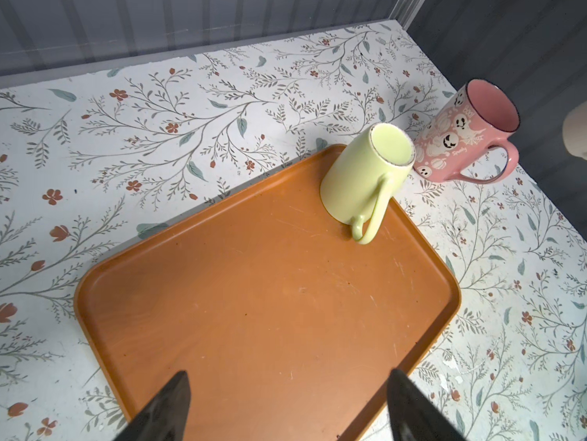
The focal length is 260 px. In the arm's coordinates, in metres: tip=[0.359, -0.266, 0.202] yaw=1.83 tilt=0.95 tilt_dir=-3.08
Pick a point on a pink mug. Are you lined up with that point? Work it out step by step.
Pink mug: at (473, 124)
Spot straight below the gripper: (238, 375)
Gap right in the picture: about 0.264 m
Gap up in the picture: about 0.266 m
Picture right, in the arm's axes = (cos(yaw), sin(yaw)) = (cos(1.83), sin(1.83)) = (-0.256, 0.967)
Picture up, in the arm's axes = (-sin(yaw), cos(yaw)) = (-0.967, -0.256)
Move = gap right * picture right + gap up * picture up = 0.264 * (-0.256, 0.967) + 0.266 * (-0.967, -0.256) = (-0.325, 0.187) m
Target = tip + move = (0.359, -0.266) + (-0.325, 0.187) = (0.034, -0.079) m
Distance to move = sqrt((-0.325)^2 + 0.187^2) = 0.375 m
Lined up (within 0.02 m)? 0.375 >= 0.02, so no
